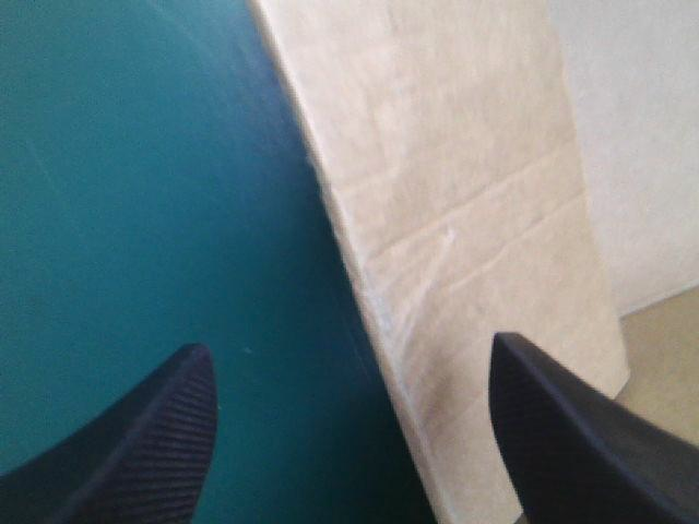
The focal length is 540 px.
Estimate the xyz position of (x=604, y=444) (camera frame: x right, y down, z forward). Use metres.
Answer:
(0.035, 0.028, 0.074)

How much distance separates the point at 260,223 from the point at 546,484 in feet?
0.474

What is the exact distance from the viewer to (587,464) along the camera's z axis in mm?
76

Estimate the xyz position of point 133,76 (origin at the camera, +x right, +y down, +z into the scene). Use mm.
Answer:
(-78, -59, 201)

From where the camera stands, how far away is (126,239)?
212 mm

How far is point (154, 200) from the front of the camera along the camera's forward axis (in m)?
0.210

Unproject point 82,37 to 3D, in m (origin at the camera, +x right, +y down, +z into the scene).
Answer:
(-0.096, -0.072, 0.199)

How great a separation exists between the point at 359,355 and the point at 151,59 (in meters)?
0.139

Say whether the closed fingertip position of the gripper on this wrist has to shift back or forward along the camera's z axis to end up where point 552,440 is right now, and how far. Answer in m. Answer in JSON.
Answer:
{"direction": "back", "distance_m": 0.032}

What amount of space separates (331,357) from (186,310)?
2.42 inches

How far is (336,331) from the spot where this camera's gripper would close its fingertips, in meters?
0.098

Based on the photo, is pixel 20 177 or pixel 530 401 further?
pixel 20 177

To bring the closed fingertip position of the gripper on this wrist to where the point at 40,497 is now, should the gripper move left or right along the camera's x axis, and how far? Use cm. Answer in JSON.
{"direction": "left", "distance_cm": 3.8}

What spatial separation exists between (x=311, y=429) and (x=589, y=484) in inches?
6.41

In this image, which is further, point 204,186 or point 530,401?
point 204,186

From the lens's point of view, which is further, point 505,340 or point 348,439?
point 348,439

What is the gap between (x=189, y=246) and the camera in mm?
212

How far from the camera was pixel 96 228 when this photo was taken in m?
0.212

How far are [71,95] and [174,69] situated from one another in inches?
1.58

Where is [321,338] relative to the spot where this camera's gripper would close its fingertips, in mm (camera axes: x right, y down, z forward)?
(-11, 10, 98)

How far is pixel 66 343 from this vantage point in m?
0.220

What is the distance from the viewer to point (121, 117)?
204 mm

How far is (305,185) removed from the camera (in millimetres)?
208

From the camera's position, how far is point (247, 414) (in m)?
0.224

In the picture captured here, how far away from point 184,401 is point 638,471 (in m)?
0.073
